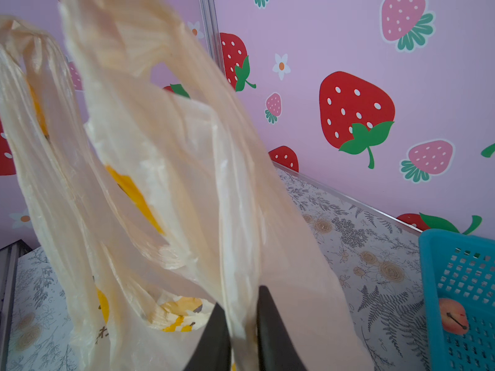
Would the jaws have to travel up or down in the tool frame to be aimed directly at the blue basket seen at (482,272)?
Down.
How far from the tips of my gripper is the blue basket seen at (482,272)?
16.5 inches.
